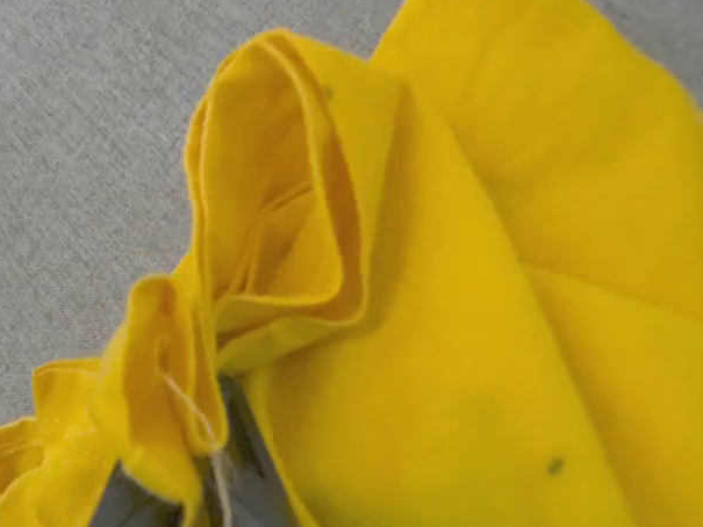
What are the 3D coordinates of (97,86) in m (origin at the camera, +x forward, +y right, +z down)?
(0.144, -0.066, -0.048)

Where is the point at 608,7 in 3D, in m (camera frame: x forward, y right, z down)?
(0.133, 0.049, -0.050)

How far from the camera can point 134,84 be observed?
0.467ft

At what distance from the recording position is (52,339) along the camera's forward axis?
0.132m

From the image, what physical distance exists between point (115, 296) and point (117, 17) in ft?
0.249

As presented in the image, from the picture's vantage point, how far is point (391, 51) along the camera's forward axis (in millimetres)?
128

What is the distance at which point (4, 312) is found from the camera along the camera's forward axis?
136mm

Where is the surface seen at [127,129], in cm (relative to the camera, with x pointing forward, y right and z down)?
(14.0, -5.6, -3.5)

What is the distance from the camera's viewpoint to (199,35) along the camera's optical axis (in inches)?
5.63

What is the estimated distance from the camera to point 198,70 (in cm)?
14.0

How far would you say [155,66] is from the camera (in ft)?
0.468

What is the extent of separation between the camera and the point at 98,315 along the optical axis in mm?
131

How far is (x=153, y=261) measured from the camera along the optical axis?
131mm
